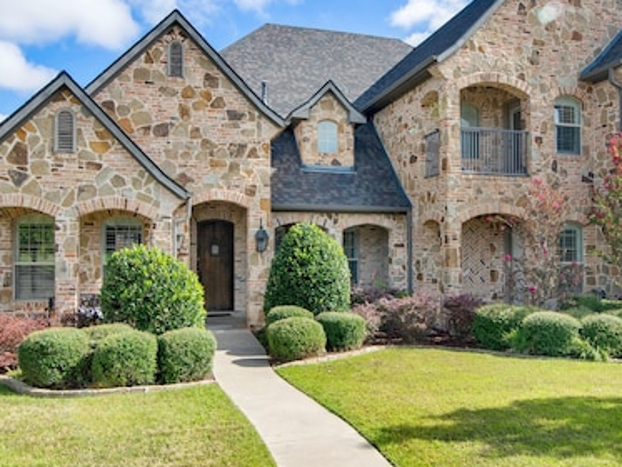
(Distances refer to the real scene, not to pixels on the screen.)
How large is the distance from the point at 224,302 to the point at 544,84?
1106 cm

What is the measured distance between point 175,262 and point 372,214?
716 centimetres

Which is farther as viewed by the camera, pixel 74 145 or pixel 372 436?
pixel 74 145

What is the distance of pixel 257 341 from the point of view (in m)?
12.6

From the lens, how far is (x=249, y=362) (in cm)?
1056

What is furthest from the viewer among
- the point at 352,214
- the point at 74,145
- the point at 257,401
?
the point at 352,214

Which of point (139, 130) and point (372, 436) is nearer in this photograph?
point (372, 436)

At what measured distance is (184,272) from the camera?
10.3 m

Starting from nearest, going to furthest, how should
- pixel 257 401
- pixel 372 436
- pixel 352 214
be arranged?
1. pixel 372 436
2. pixel 257 401
3. pixel 352 214

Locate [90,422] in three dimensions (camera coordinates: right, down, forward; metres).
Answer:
(-2.59, 2.23, 6.76)

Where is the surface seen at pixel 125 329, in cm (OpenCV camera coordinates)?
(-296, 153, 914)

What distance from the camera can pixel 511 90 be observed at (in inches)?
617

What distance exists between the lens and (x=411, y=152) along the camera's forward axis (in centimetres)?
1646

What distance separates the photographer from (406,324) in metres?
12.5

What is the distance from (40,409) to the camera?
744 cm

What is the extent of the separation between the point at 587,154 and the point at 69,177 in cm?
1392

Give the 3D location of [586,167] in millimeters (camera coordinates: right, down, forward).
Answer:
(8052, -1930, 15984)

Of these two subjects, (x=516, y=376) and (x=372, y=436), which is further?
(x=516, y=376)

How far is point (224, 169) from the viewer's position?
14.3 metres

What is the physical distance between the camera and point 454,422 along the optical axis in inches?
256

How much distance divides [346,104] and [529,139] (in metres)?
5.34

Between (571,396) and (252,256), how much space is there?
861 cm

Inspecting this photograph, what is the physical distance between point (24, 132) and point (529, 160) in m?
12.7
